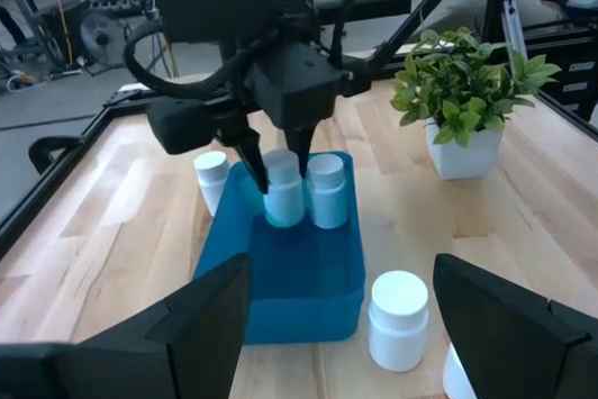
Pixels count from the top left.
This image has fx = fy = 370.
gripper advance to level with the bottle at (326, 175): 0.239 metres
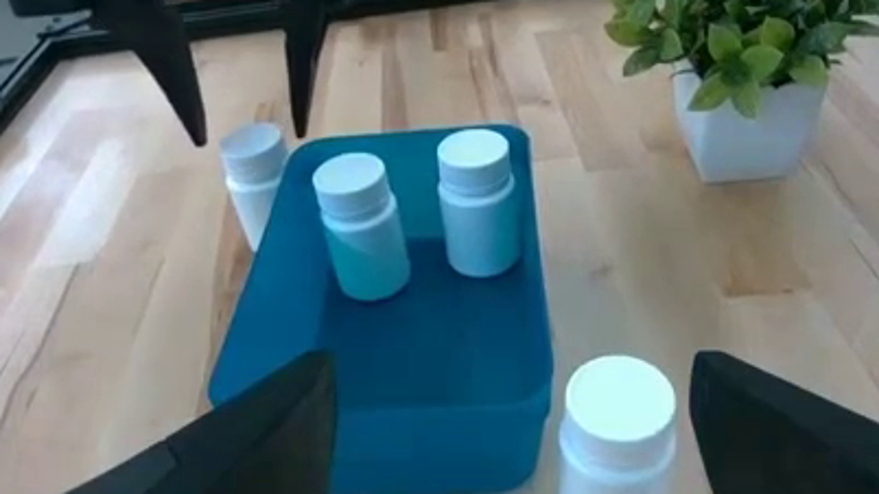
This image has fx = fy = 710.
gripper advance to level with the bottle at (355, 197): 0.230 metres
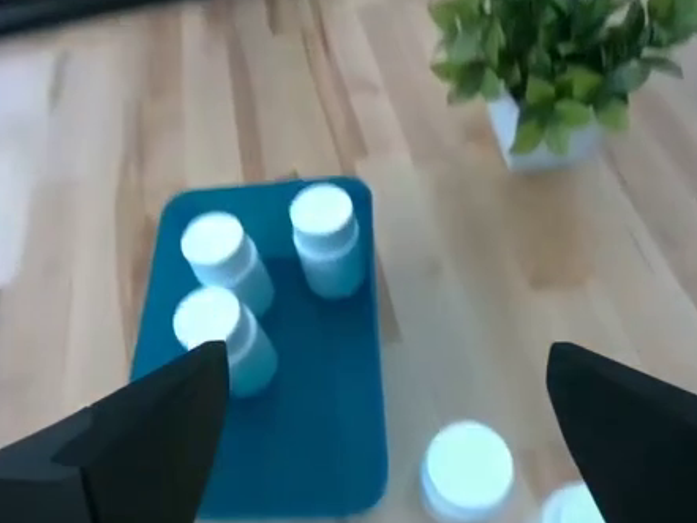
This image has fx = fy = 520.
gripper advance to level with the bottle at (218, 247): 0.177 metres
